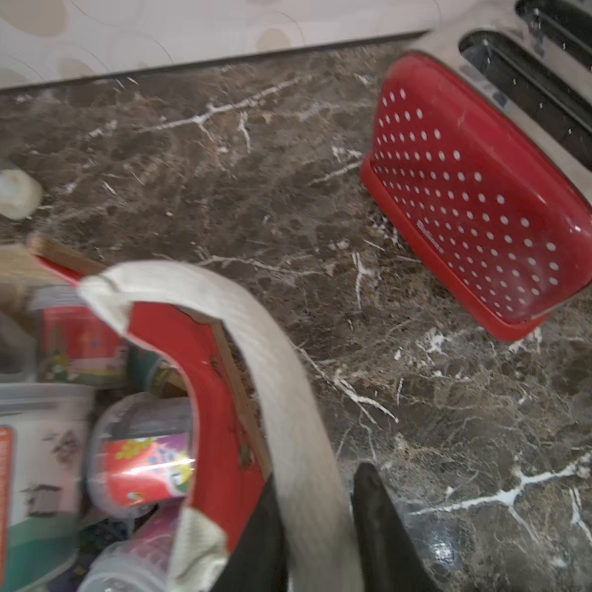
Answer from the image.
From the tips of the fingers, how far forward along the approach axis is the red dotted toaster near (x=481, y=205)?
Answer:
approx. 21 centimetres
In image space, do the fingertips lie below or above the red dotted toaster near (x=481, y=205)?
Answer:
below
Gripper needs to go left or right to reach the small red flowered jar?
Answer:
left
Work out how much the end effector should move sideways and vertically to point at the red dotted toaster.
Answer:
right 13 centimetres, up 3 centimetres
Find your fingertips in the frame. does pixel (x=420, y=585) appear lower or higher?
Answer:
lower
